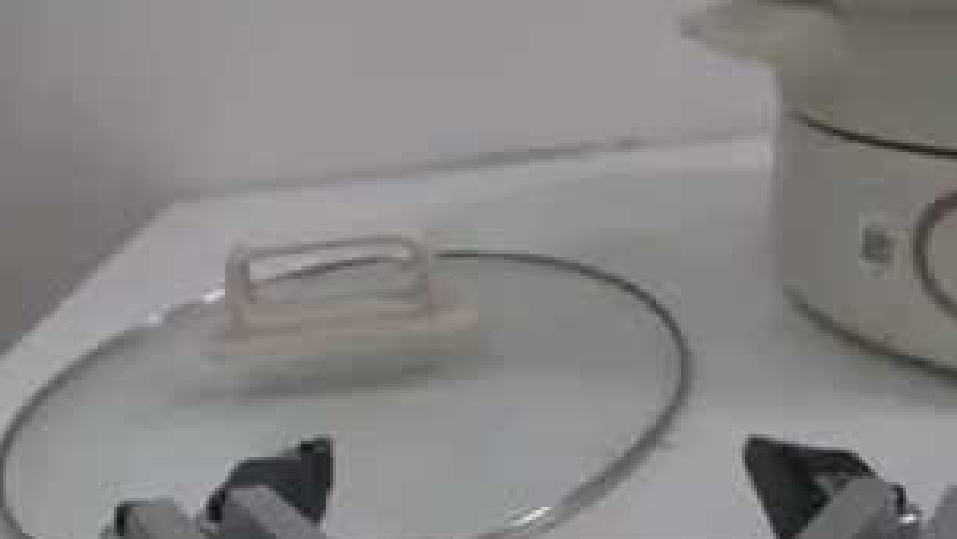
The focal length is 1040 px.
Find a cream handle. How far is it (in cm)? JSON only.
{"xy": [784, 33], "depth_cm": 38.9}
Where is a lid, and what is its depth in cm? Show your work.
Position in the image: (489, 397)
Endpoints: (10, 429), (689, 374)
Span in pixels = sqrt((689 - 10)^2 + (429 - 374)^2) = 681 px
True span: about 29.2 cm
Distance from the camera = focal length * true span / span in pixels = 1040 * 29.2 / 681 = 44.6 cm
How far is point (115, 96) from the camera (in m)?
0.785
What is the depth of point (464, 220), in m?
0.660
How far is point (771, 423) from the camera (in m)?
0.380
